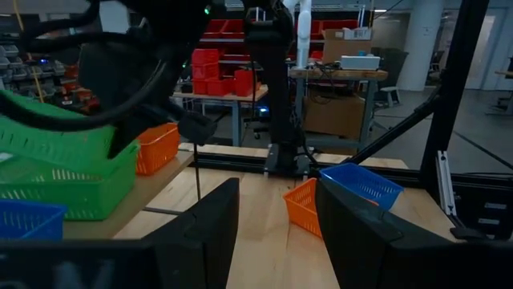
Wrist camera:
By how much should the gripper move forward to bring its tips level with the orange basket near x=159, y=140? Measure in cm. 29.6
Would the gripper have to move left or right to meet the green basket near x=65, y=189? left
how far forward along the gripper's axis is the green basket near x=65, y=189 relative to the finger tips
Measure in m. 0.144
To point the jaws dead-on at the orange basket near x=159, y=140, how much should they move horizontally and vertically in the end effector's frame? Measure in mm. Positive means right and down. (-170, 75)
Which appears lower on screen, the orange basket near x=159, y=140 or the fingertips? the fingertips
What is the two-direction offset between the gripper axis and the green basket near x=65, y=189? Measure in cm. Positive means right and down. (-21.6, 8.1)
